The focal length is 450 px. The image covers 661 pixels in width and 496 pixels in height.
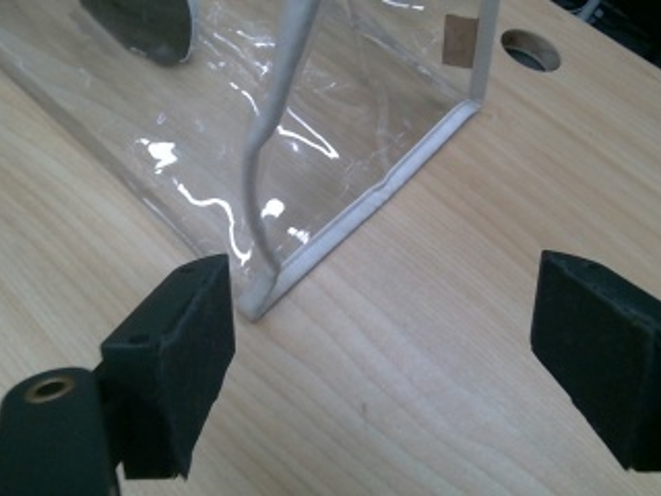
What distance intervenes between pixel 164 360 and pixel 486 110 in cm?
27.4

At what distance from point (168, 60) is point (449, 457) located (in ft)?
0.808

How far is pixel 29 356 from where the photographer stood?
16.7 centimetres

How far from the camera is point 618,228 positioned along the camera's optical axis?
0.836 feet

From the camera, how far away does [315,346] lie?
0.616 ft

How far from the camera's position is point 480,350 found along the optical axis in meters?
0.200

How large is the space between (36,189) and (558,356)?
0.214 meters

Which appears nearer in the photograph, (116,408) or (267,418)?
(116,408)

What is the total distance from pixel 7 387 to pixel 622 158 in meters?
0.349

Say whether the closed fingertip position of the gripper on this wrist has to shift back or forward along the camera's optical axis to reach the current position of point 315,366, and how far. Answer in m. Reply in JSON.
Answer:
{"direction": "forward", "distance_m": 0.071}

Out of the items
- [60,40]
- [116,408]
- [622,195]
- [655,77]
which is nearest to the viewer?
[116,408]

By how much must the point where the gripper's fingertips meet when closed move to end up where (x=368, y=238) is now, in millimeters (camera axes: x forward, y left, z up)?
(107, -6, 13)

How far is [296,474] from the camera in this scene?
0.163 m

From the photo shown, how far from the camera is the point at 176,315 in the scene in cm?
7.3

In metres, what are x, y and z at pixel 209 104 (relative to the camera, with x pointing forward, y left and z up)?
(0.244, 0.065, 0.077)

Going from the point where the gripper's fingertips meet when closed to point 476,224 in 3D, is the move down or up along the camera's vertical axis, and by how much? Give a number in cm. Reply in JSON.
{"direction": "up", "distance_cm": 2.1}

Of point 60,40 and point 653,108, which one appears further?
point 653,108

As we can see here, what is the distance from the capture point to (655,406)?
2.58 inches

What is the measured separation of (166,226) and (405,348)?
0.120m

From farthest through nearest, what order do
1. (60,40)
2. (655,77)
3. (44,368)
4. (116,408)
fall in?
1. (655,77)
2. (60,40)
3. (44,368)
4. (116,408)

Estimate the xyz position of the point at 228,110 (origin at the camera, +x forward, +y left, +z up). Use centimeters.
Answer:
(24.4, 5.5, 7.4)

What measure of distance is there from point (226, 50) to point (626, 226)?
25.8 centimetres

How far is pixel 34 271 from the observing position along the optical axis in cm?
18.3

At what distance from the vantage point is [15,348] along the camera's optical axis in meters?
0.167

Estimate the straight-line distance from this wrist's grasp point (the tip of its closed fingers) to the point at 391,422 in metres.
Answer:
0.091

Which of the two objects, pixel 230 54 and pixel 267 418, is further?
pixel 230 54

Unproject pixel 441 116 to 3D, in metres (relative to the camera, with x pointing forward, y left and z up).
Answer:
(0.272, -0.068, 0.080)
